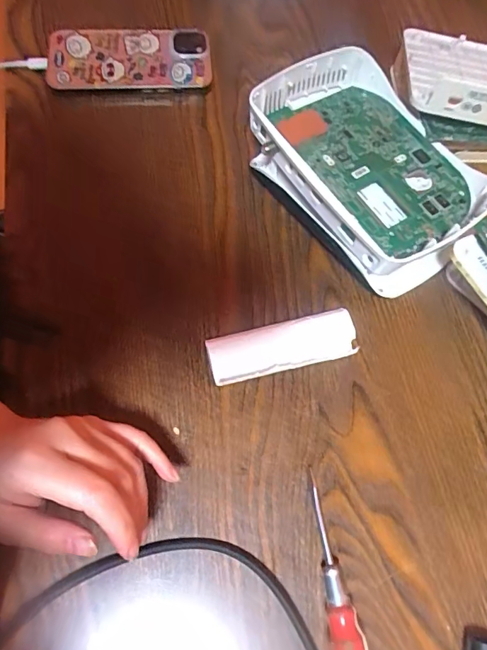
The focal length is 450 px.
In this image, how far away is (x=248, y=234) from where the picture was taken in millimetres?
369

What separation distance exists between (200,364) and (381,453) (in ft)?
0.45

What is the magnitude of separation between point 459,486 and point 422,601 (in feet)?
0.24

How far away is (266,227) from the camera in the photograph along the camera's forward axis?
0.37m

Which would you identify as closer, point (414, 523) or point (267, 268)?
point (414, 523)

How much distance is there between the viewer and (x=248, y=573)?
273 mm

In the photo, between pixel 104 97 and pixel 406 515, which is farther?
pixel 104 97

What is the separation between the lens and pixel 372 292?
1.111 ft

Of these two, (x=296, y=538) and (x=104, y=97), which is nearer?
(x=296, y=538)

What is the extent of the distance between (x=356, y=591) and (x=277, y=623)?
52 millimetres

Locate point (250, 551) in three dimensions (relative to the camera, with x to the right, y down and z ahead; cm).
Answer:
(0.5, 14.1, 27.9)

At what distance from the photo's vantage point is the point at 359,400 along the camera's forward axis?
12.49 inches

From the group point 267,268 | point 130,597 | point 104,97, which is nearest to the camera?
point 130,597

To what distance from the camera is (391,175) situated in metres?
0.34

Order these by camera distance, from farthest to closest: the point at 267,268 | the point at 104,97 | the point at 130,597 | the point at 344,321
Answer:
the point at 104,97 → the point at 267,268 → the point at 344,321 → the point at 130,597

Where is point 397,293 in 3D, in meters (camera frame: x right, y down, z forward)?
(0.117, -0.024, 0.341)

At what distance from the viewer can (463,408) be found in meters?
0.32

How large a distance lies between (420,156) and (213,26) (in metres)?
0.29

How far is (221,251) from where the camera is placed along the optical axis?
1.210 ft

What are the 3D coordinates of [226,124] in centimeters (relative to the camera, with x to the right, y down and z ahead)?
(-1.6, -18.2, 40.9)

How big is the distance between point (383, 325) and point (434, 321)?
3.9 centimetres

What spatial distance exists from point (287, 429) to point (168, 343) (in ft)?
0.34

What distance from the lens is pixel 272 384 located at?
315 mm
